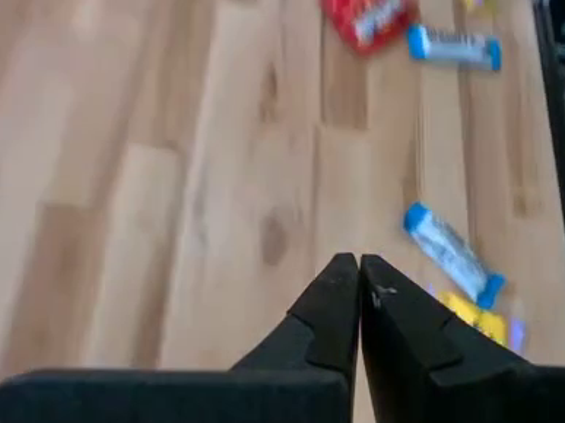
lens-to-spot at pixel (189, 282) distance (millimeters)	316
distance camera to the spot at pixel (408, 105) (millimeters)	395
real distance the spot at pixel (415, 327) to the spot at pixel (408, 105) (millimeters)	355
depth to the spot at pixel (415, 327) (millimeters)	69
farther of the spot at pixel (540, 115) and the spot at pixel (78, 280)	spot at pixel (540, 115)
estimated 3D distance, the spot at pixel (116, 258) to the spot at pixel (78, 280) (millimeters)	25
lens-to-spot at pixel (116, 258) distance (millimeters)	312
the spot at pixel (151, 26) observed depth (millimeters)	370
